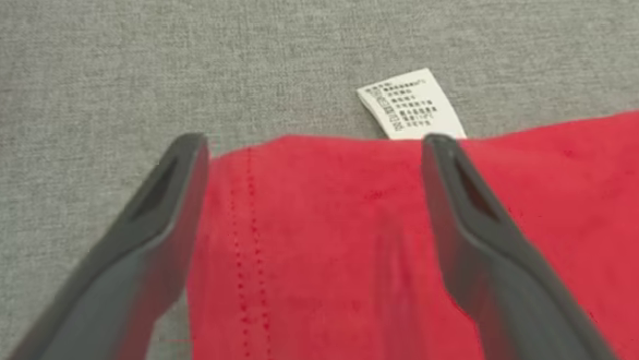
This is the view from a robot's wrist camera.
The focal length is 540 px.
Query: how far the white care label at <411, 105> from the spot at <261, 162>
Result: 5.1 cm
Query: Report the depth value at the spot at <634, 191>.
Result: 16.2 cm
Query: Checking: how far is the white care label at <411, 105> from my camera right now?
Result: 16.6 cm
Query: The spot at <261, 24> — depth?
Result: 17.8 cm
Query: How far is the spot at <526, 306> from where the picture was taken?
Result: 7.4 cm
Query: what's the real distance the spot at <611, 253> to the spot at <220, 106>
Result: 12.1 cm
